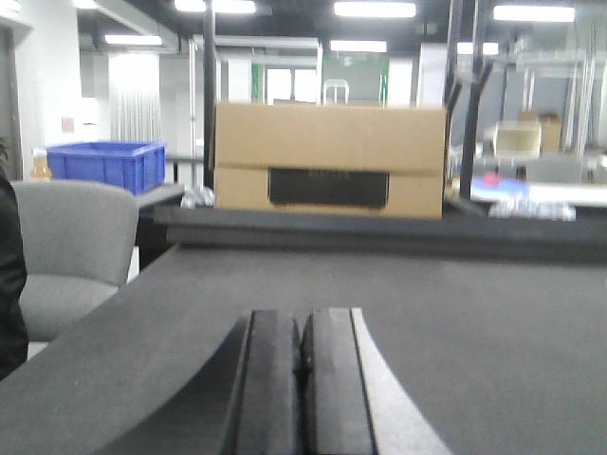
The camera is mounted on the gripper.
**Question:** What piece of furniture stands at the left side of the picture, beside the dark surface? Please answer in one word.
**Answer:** Chair

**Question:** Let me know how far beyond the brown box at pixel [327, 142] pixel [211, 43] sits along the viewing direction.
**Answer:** approx. 553 millimeters

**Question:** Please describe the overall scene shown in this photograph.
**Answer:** The photograph shows an indoor workspace with bright ceiling lights, viewed across a broad, dark and largely empty surface. A dark gripper extends into the frame from the bottom, while a large container stands beyond the far edge of the surface. Seating is visible on the left, and the background contains vertical posts, pale walls and assorted items.

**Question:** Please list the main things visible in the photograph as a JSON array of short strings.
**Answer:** ["cardboard box", "blue bin", "grey chair", "dark tabletop", "gripper", "ceiling lights", "dark vertical posts"]

